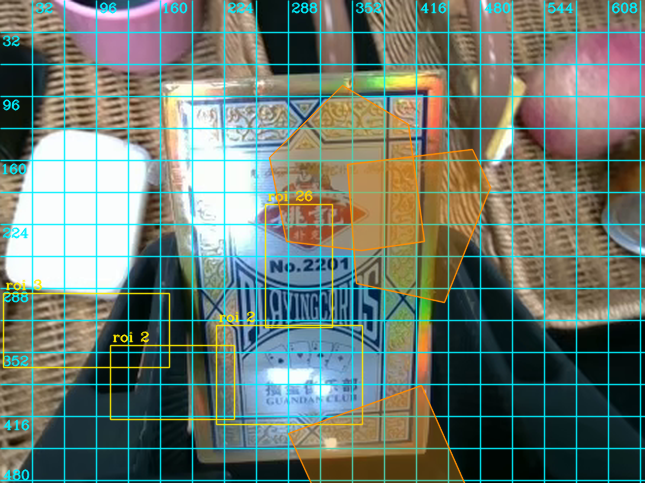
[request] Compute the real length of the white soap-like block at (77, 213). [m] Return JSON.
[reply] {"estimate_m": 0.084}
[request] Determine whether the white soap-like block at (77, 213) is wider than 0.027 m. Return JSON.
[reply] {"estimate": true}
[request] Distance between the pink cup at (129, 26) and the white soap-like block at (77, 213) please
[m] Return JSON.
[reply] {"estimate_m": 0.100}
